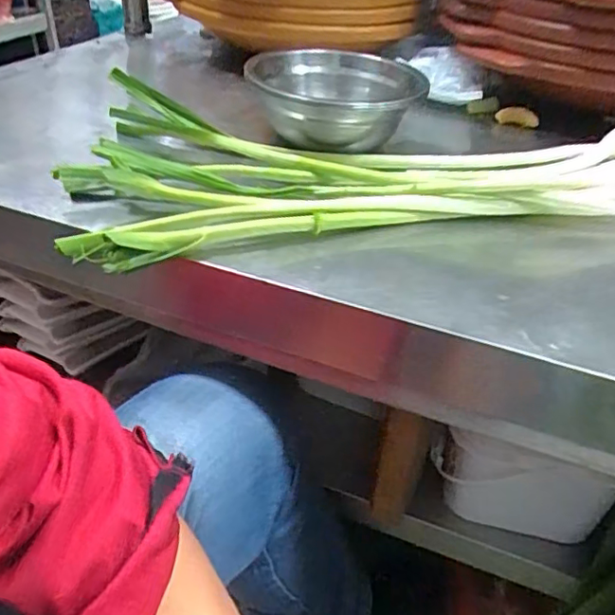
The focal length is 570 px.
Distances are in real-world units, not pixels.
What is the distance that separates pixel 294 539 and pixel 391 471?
0.391 feet

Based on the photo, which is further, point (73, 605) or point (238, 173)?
point (238, 173)

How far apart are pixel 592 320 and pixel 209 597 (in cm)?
28.3

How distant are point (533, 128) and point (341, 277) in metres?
0.394

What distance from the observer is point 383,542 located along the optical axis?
68.9cm

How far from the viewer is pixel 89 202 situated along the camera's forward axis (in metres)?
0.429

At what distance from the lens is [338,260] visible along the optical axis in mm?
405

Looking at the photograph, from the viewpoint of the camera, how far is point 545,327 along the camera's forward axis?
335 mm

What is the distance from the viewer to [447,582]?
68.2cm

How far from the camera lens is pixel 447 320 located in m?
0.335

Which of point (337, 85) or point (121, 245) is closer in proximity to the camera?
point (121, 245)

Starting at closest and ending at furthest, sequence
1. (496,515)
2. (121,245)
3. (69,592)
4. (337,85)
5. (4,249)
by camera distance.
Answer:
(69,592)
(121,245)
(4,249)
(496,515)
(337,85)

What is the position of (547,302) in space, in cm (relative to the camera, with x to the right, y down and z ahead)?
(15.1, -0.3, 35.6)

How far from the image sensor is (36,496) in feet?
0.924

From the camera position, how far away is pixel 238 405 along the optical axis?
0.411 m

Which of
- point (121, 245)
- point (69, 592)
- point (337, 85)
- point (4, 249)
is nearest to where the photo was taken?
point (69, 592)

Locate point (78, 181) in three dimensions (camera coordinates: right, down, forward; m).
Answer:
(-0.171, -0.094, 0.422)

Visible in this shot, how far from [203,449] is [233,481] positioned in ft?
0.107

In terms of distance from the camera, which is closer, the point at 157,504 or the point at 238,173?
the point at 157,504

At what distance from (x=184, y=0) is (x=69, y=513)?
0.624 m

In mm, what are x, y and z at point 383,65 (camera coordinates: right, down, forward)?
(80, -255, 598)

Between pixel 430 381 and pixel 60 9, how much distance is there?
192.9 centimetres

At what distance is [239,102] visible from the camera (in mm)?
660
